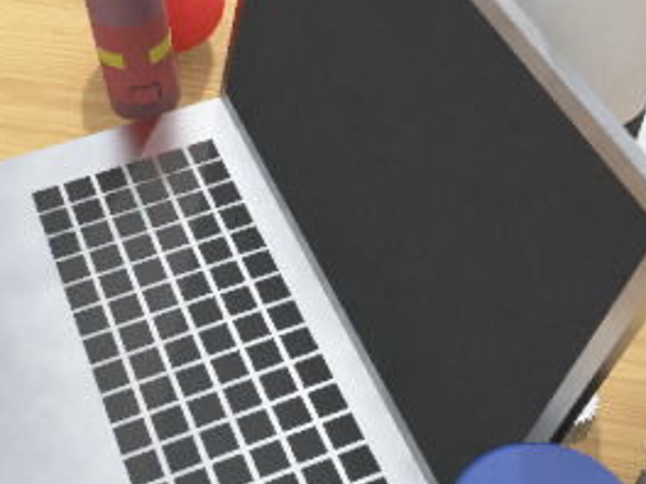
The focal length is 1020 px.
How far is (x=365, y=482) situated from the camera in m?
0.47

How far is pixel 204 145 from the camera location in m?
0.62

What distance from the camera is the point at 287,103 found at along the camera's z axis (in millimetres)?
557

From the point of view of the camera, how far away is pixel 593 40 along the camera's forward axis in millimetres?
390

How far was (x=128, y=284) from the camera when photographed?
550 mm

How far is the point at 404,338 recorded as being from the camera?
18.60 inches

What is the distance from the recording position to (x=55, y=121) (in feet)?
2.14

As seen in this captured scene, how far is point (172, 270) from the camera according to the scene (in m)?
0.56

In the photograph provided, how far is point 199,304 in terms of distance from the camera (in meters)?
0.54
